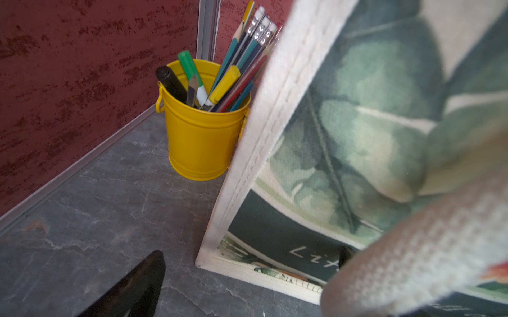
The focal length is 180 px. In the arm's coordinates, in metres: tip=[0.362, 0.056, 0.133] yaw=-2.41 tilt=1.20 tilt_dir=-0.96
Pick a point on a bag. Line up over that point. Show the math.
Bag: pixel (357, 131)
Where the gripper would land: (216, 288)
Offset right in the picture ≈ 0.016 m
Offset up in the picture ≈ 0.024 m
Picture right, in the arm's axes = (cos(yaw), sin(yaw)) = (cos(-2.41), sin(-2.41)) = (-0.744, -0.668)
Picture up, in the arm's axes = (-sin(yaw), cos(yaw)) = (0.668, -0.744)
Move = offset right × picture right + offset up × picture up = 0.016 × (-0.744, -0.668) + 0.024 × (0.668, -0.744) = (0.004, -0.029) m
New position = tip + move = (0.362, 0.056) + (0.004, -0.029) = (0.366, 0.027) m
Length of the move = √(0.004² + (-0.029)²) = 0.029 m
Lined up already (within 0.02 m)? 0.029 ≥ 0.02, so no
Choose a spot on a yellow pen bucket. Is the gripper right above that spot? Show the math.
Yellow pen bucket: pixel (200, 137)
Where the gripper would land: (216, 288)
Offset right in the picture ≈ -0.045 m
Offset up in the picture ≈ 0.117 m
Picture right, in the arm's axes = (cos(yaw), sin(yaw)) = (cos(-2.41), sin(-2.41)) = (-0.744, -0.668)
Picture up, in the arm's axes = (-sin(yaw), cos(yaw)) = (0.668, -0.744)
Move = offset right × picture right + offset up × picture up = -0.045 × (-0.744, -0.668) + 0.117 × (0.668, -0.744) = (0.112, -0.057) m
New position = tip + move = (0.362, 0.056) + (0.112, -0.057) = (0.474, -0.001) m
Length of the move = √(0.112² + (-0.057)²) = 0.126 m
Lined up (within 0.02 m)? 0.126 ≥ 0.02, so no
